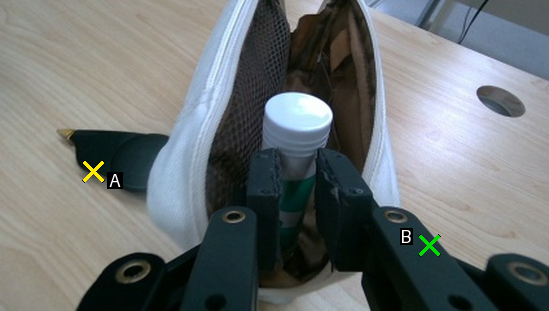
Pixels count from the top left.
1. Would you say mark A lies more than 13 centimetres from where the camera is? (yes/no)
yes
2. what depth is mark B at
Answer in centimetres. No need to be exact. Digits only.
6
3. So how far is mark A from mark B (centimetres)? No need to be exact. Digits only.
20
